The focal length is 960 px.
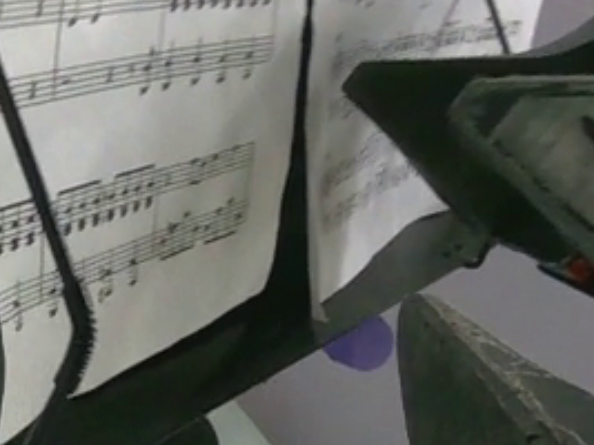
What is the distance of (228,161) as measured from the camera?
0.28 m

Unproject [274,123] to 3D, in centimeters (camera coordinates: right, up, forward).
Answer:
(-0.7, 3.0, 28.8)

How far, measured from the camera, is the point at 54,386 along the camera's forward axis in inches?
9.34

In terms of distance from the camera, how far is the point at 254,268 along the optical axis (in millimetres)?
306

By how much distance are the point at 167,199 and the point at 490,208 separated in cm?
12.1

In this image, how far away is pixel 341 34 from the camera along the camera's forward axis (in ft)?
1.02

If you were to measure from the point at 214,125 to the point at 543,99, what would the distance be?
0.286 ft

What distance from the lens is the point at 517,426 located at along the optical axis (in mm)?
94

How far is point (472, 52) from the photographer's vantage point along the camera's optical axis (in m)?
0.42

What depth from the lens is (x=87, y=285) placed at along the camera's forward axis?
0.24m

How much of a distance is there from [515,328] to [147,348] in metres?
0.65

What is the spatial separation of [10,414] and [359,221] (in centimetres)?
17.3

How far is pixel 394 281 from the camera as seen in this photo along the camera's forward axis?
37.7 centimetres

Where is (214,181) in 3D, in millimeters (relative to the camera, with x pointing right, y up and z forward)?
(-24, 12, 275)

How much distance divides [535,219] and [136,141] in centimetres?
14.6

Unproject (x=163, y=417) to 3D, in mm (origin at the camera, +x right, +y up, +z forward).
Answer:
(-36, -52, 256)

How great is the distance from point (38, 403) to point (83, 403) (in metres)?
0.01

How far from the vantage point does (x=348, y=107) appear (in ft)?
1.09
